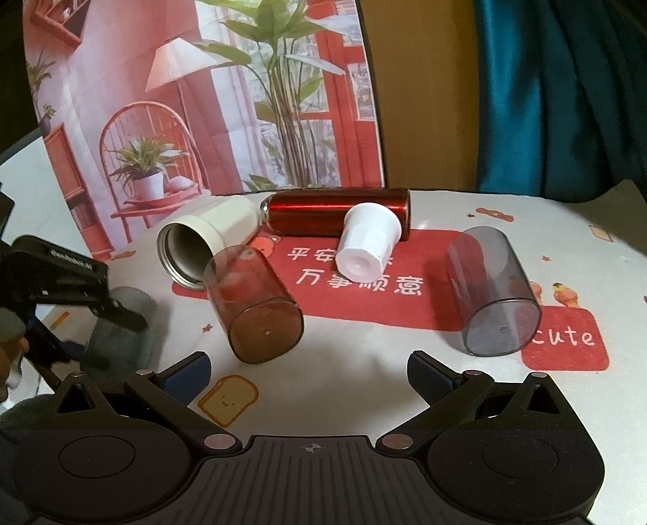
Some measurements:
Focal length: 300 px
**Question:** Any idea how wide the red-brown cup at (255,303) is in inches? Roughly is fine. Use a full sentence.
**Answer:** For the red-brown cup at (255,303), the width is 2 inches.

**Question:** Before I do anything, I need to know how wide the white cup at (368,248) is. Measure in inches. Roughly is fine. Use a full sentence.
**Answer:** Width-wise, the white cup at (368,248) comes in at 2 inches.

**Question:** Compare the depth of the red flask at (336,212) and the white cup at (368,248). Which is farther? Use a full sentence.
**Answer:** Of the red flask at (336,212) and the white cup at (368,248), the one sitting further away is the red flask.

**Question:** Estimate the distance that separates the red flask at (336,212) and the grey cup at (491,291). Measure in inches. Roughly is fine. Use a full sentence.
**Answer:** distance from the red flask at (336,212) to the grey cup at (491,291) is roughly 9 inches

